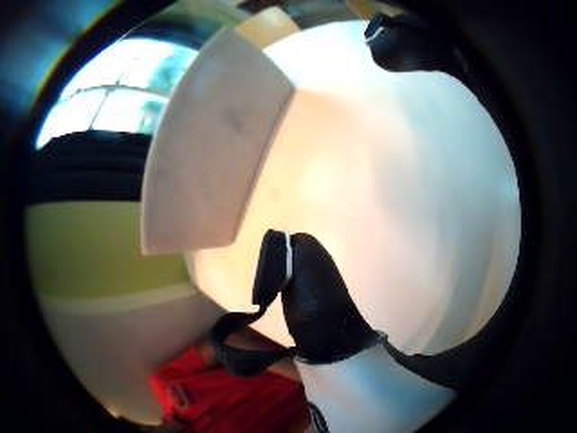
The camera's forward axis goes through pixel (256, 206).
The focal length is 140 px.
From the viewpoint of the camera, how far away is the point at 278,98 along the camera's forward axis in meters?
0.176

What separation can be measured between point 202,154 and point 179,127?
44 mm

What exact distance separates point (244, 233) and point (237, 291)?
12.7 cm

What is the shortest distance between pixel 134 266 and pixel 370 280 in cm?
63.6

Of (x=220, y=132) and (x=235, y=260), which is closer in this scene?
(x=220, y=132)

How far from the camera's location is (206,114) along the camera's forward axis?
0.139 m

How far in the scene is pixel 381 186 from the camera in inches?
4.49

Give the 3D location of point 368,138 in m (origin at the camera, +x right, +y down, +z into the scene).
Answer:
(0.129, -0.080, 0.121)

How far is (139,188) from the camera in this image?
54.2cm

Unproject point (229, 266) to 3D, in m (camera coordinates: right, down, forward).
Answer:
(-0.055, 0.123, 0.275)

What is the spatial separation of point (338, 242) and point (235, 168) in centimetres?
16.7

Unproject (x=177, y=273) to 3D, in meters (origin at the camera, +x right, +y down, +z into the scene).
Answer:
(-0.320, 0.270, 0.487)

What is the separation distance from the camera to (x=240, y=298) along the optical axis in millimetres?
253

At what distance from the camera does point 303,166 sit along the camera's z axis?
17.6cm

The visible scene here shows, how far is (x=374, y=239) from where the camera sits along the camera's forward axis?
11.7 cm

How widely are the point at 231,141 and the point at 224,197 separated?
0.083 metres

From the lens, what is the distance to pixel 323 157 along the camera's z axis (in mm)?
158

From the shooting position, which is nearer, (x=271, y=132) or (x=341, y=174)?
(x=341, y=174)

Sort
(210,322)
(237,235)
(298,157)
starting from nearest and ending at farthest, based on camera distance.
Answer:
(298,157) → (237,235) → (210,322)

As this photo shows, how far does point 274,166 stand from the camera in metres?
0.211

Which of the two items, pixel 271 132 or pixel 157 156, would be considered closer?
pixel 157 156

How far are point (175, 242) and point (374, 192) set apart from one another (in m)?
0.268

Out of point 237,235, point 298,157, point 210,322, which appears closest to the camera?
point 298,157
